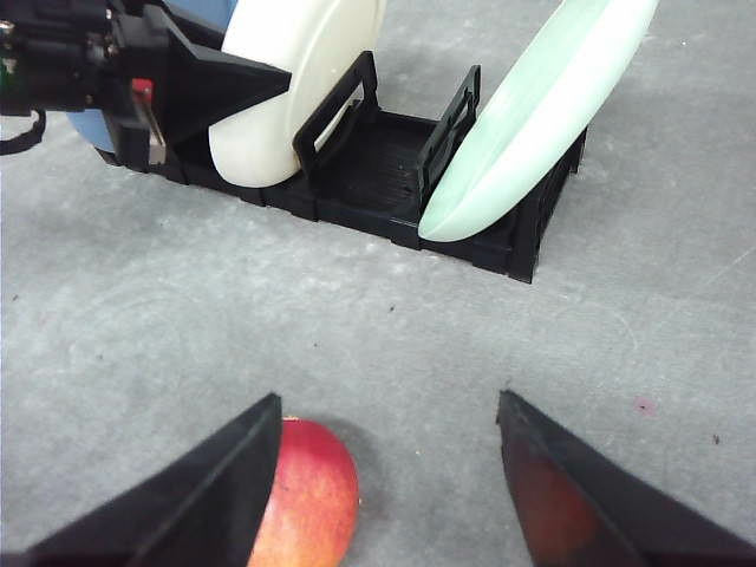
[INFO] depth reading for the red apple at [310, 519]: 23 centimeters
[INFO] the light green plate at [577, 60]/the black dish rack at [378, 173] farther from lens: the black dish rack
